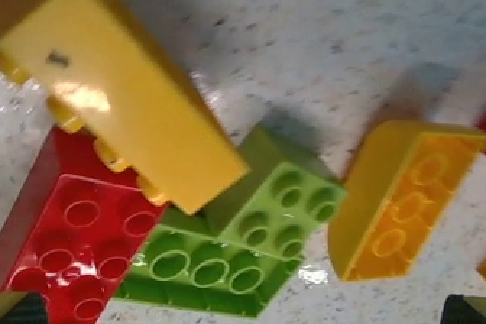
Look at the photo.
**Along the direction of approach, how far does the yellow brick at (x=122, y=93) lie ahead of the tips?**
Around 3.5 cm to go.

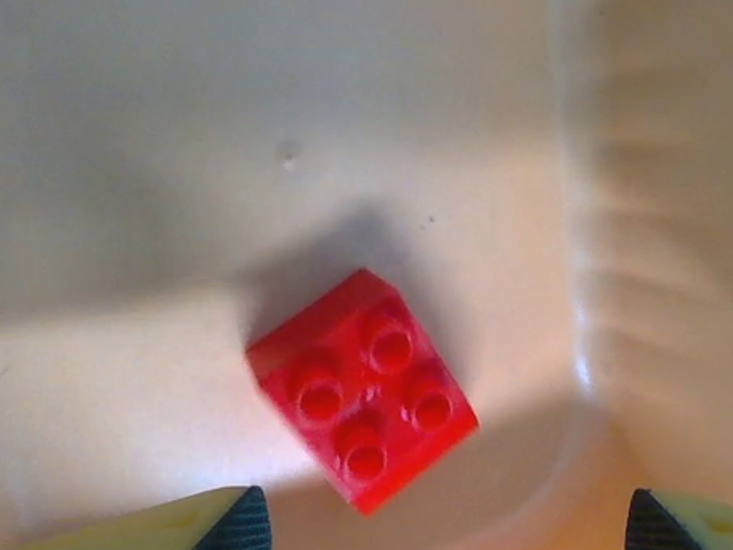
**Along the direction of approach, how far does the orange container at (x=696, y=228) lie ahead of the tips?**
Around 5.4 cm to go.

